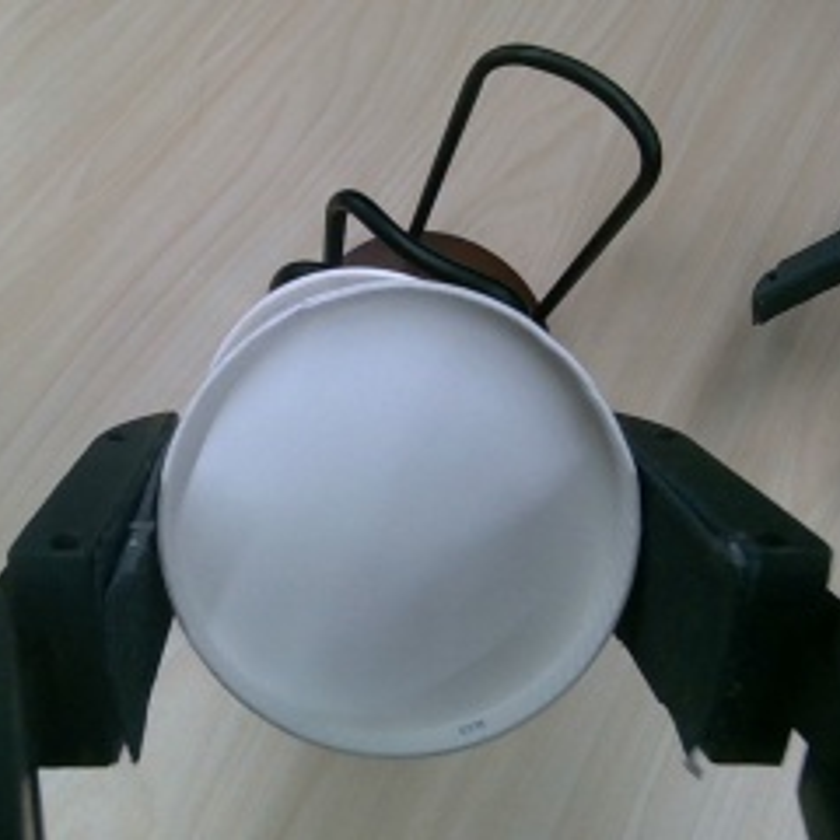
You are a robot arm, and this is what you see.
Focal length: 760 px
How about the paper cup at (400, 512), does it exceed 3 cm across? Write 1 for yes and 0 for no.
1
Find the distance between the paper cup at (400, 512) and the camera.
Approx. 8.4 cm
